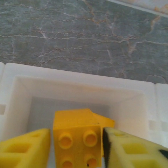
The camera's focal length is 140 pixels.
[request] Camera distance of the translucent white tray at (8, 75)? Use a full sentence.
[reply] The distance from the camera to the translucent white tray at (8, 75) is 9.6 cm.
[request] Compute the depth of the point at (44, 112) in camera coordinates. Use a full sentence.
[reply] The point at (44, 112) appears at a camera distance of 16.6 cm.
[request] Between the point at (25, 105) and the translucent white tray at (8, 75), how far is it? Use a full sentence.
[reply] A string stretched from the translucent white tray at (8, 75) to the point at (25, 105) would measure 4.8 cm.
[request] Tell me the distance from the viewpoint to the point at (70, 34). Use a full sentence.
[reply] The range from the camera to the point at (70, 34) is 20.9 cm.
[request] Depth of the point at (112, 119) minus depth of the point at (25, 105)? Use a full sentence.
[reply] The extra depth of the point at (112, 119) over the point at (25, 105) is 3.2 cm.
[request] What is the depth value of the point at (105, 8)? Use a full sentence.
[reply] The scene depth at the point at (105, 8) is 23.7 cm.
